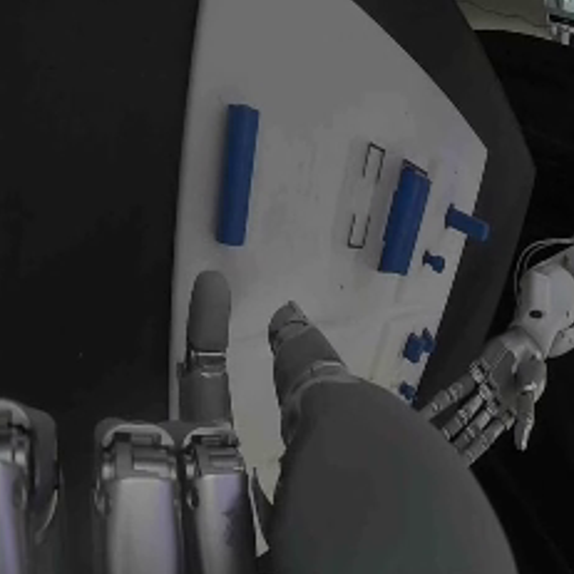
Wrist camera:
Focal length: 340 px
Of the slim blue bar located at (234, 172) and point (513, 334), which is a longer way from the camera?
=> point (513, 334)
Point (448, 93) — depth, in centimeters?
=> 28.5 centimeters
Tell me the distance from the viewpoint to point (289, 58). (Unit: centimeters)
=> 16.2 centimeters
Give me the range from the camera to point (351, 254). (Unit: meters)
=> 0.242 meters
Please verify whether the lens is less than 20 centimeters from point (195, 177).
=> yep
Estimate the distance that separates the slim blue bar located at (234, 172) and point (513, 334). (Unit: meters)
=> 0.458 meters
